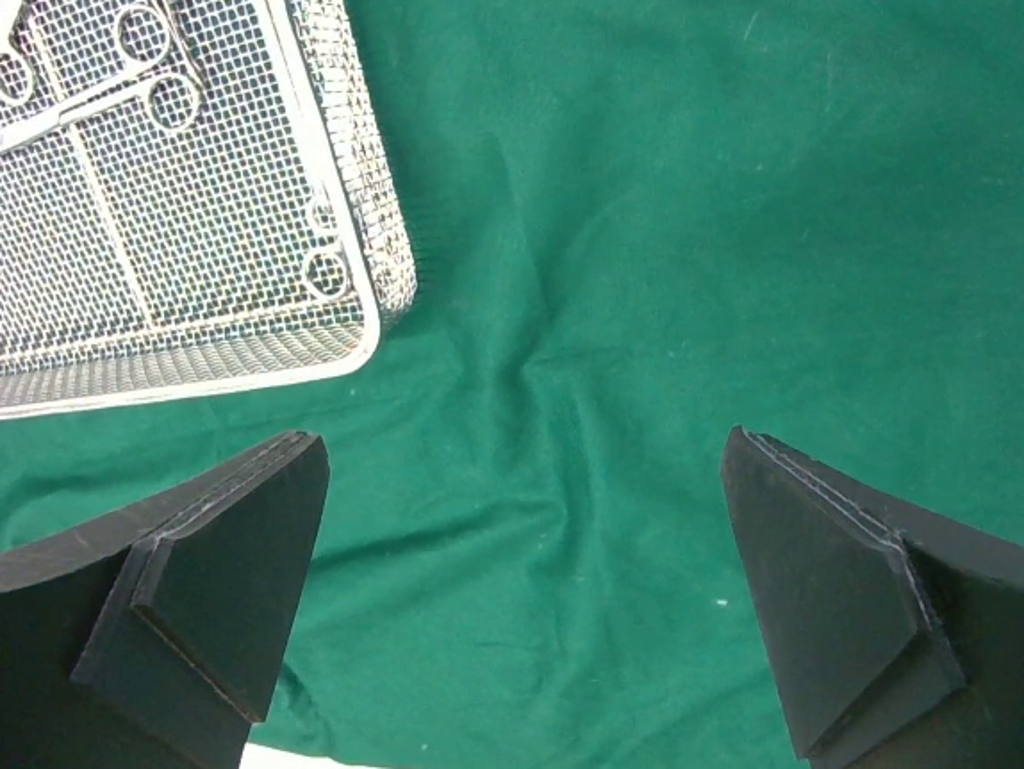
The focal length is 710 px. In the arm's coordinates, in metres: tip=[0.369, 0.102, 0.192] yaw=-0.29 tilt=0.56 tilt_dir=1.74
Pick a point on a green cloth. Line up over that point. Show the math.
Green cloth: at (764, 173)
Going straight down, the gripper lands at: (624, 248)
Offset right in the picture ≈ 0.056 m
Offset up in the picture ≈ 0.034 m
Picture right, in the arm's axes = (cos(yaw), sin(yaw)) = (cos(-0.29), sin(-0.29)) = (0.958, -0.286)
Picture up, in the arm's axes = (-sin(yaw), cos(yaw)) = (0.286, 0.958)
Move = offset right × picture right + offset up × picture up = 0.056 × (0.958, -0.286) + 0.034 × (0.286, 0.958) = (0.063, 0.017) m
Target = tip + move = (0.369, 0.102) + (0.063, 0.017) = (0.432, 0.119) m
Distance to move = √(0.063² + 0.017²) = 0.065 m
Lined up already (within 0.02 m)? 0.065 ≥ 0.02, so no
